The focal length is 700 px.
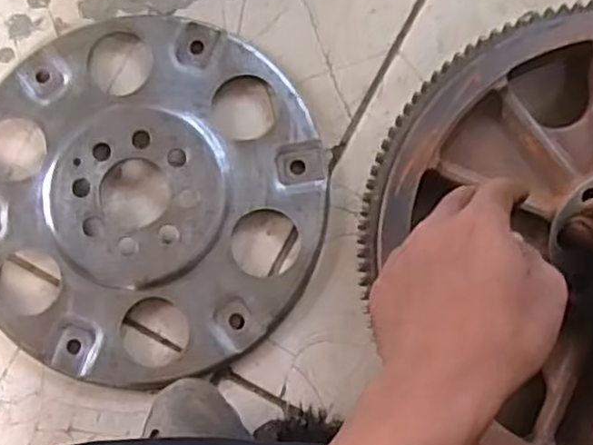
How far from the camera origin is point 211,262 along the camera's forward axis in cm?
48.1

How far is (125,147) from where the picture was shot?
50.2cm

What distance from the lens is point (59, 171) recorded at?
1.633 ft

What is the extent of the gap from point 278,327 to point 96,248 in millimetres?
138

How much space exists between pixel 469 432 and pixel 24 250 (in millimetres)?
339

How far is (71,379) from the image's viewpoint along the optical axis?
47.9cm

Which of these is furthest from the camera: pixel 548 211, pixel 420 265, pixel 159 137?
pixel 159 137

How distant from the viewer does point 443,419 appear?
0.286 m

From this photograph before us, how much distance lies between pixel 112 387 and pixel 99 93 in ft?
0.695

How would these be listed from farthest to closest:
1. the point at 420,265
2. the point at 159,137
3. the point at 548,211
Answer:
1. the point at 159,137
2. the point at 548,211
3. the point at 420,265

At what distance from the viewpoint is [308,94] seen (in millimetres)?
517

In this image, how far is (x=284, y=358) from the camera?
18.98 inches

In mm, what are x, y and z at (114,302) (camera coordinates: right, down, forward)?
(-127, 56, 480)

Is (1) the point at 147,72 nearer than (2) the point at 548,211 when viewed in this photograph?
No

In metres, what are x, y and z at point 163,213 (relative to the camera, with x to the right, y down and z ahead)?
(-0.093, -0.006, 0.488)

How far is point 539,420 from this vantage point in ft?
1.426

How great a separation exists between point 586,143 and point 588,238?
0.237 ft

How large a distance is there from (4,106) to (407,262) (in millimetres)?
329

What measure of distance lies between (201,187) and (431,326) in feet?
0.730

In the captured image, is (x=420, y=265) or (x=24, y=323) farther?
(x=24, y=323)

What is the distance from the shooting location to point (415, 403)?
11.57 inches

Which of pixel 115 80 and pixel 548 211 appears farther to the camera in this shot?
pixel 115 80

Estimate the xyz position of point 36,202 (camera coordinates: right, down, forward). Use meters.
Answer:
(-0.186, -0.014, 0.496)
